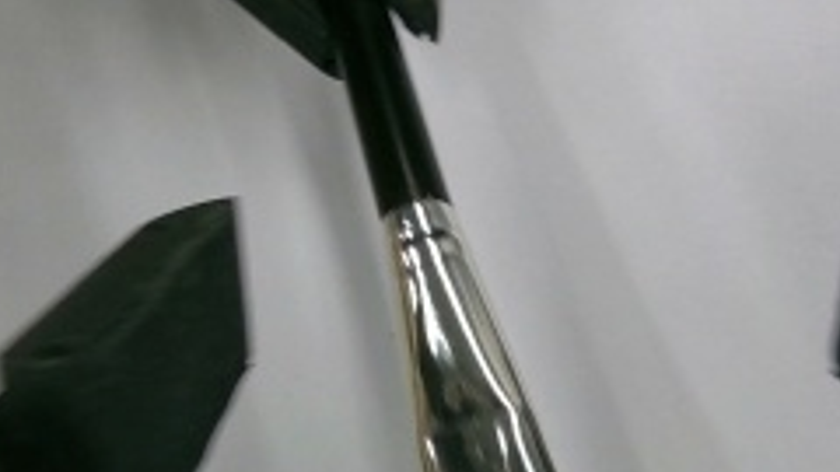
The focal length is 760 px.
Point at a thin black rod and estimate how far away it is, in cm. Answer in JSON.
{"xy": [400, 162], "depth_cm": 11.9}
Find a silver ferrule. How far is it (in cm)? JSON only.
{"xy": [488, 466], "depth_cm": 10.0}
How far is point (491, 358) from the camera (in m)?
0.11
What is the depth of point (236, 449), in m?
0.17
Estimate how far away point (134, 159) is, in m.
0.18
